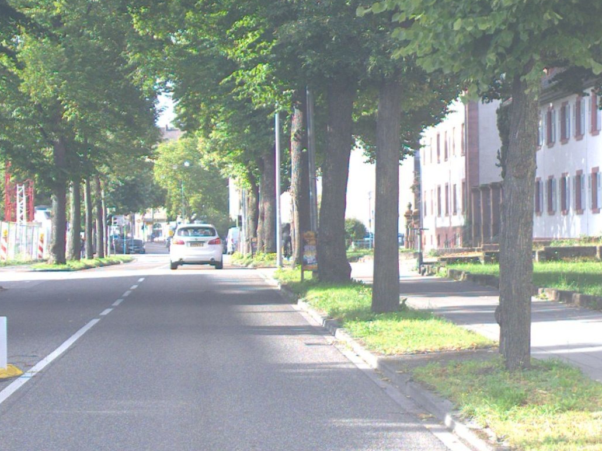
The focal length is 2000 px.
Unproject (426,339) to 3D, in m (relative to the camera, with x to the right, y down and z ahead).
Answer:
(1.43, 1.29, 22.76)

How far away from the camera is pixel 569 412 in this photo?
1447 centimetres

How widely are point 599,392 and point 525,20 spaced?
3384 millimetres

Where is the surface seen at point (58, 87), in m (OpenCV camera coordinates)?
(-8.81, -4.97, 72.82)

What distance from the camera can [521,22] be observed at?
1688 cm

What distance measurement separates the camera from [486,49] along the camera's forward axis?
17.7m

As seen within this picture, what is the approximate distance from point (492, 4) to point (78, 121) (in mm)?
61892

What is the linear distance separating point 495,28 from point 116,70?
57218mm

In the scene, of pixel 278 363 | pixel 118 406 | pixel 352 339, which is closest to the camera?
pixel 118 406

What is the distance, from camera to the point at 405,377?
1965 cm

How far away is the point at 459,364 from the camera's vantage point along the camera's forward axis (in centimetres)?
1915

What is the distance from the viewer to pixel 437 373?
18.6 m

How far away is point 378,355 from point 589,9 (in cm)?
705

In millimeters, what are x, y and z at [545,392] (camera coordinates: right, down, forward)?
(1946, 1317, 15873)

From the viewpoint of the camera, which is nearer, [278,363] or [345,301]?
[278,363]

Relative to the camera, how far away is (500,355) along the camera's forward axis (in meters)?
20.8

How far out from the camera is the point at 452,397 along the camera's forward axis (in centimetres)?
1634

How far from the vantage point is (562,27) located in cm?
1673

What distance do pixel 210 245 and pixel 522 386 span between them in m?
50.7

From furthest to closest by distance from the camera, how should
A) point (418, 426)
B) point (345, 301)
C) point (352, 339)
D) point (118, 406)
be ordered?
point (345, 301) > point (352, 339) > point (118, 406) > point (418, 426)

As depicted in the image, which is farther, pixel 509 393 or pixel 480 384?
pixel 480 384

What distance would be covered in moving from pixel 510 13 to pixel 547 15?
328 millimetres

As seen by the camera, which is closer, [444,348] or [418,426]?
[418,426]
